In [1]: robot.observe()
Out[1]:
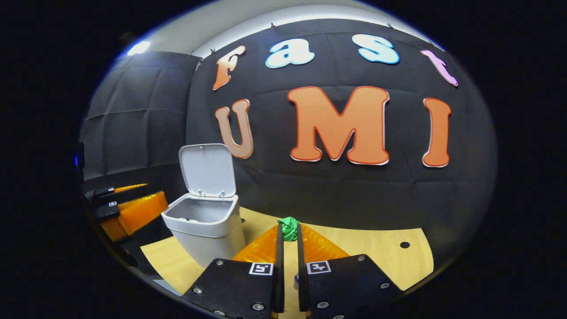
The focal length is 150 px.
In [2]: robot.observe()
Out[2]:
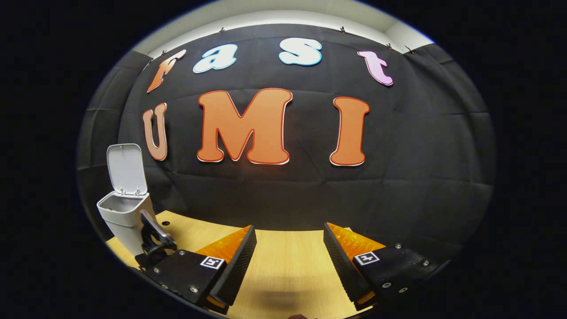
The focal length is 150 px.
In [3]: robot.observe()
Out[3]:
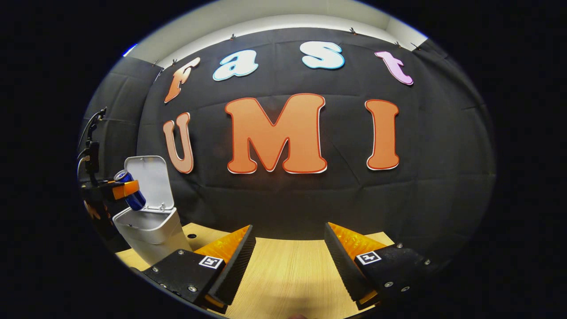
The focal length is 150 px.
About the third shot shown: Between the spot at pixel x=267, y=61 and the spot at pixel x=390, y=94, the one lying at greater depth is the spot at pixel x=267, y=61.
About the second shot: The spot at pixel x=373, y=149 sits 48.4 cm from the camera.
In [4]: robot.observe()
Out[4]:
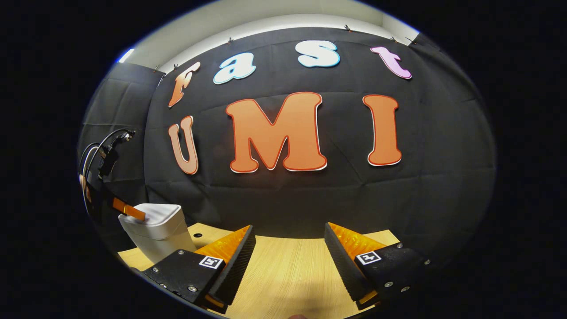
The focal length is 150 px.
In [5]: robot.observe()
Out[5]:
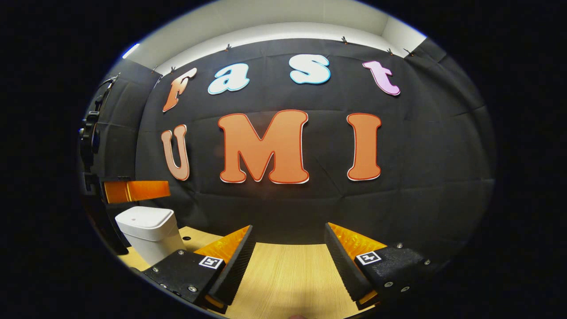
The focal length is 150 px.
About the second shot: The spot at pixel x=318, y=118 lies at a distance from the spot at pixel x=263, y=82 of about 25.5 cm.
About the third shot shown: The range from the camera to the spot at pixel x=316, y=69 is 41.9 cm.
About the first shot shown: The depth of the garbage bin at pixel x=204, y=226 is 24.8 cm.
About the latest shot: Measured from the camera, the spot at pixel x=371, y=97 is 46.1 cm away.
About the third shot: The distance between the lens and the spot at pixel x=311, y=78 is 42.5 cm.
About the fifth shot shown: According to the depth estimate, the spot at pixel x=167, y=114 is 58.0 cm from the camera.
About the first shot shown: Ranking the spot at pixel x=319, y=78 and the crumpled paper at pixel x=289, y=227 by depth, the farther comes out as the spot at pixel x=319, y=78.
